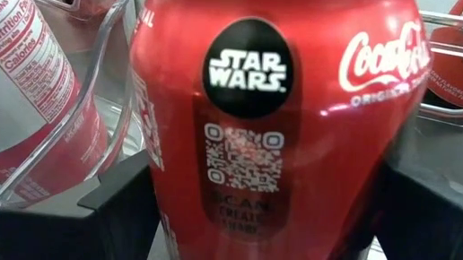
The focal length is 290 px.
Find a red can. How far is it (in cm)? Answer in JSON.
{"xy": [281, 49], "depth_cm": 5.4}
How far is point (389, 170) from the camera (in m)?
0.081
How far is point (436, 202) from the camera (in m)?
0.067
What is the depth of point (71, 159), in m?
0.142
